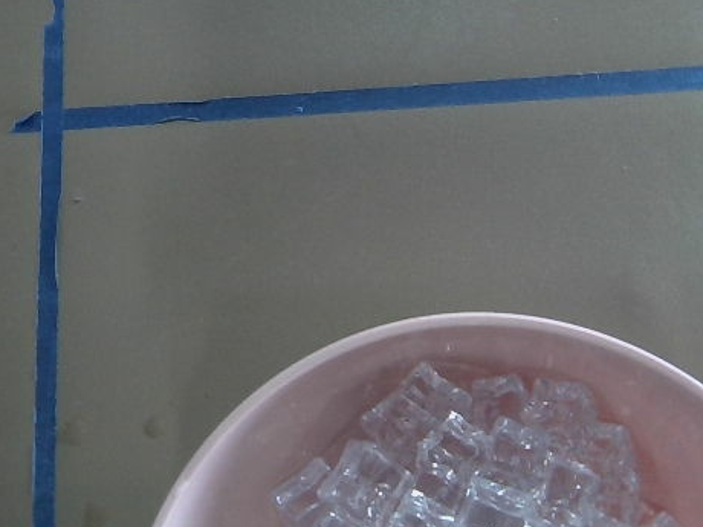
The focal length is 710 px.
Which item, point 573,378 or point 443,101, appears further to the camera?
point 443,101

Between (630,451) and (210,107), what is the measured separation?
0.220 metres

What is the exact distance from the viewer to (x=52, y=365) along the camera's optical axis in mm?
312

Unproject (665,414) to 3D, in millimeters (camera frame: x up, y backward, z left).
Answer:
(-47, -223, -97)

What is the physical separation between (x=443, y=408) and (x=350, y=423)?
0.115ft

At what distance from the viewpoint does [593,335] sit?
19.8 cm

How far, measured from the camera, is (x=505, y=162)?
0.995ft

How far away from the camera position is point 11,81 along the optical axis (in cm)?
32.2

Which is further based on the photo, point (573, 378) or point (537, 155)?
point (537, 155)

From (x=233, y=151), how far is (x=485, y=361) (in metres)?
0.146

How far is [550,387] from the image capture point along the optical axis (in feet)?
0.836

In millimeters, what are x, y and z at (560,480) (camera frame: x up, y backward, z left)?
(-75, -250, -72)

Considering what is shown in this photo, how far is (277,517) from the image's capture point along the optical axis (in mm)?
265

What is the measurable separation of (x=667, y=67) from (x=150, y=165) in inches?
9.03

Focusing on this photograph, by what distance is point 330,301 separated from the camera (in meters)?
0.305

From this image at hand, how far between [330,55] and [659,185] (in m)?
0.152

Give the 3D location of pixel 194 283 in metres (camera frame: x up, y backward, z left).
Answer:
(-0.009, -0.310, 0.069)

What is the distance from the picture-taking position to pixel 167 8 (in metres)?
0.319

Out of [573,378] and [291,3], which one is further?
[291,3]

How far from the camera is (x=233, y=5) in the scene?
0.316 meters

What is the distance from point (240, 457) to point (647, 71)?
22.9cm
